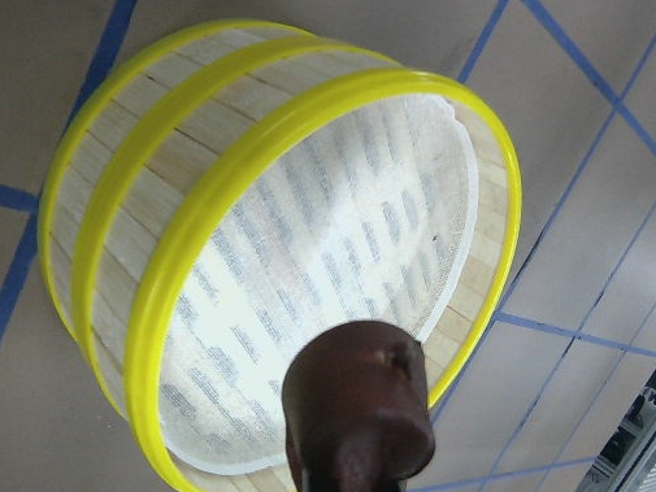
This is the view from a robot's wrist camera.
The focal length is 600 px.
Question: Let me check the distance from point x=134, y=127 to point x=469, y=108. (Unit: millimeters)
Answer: 142 mm

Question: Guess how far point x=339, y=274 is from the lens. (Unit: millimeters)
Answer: 311 mm

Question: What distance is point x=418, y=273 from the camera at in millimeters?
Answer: 352 mm

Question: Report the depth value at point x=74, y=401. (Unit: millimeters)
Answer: 345 mm

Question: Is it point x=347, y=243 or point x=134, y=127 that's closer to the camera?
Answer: point x=134, y=127

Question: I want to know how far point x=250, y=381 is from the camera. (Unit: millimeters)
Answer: 301 mm

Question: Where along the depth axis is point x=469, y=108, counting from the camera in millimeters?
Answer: 265 mm

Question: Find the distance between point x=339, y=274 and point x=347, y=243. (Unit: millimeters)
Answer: 18 mm

